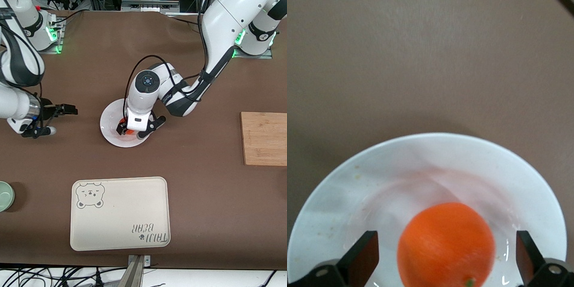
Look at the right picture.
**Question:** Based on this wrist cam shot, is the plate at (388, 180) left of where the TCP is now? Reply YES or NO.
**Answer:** YES

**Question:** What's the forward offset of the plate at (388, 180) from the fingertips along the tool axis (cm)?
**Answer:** Roughly 2.6 centimetres

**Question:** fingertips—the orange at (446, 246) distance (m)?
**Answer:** Roughly 0.012 metres

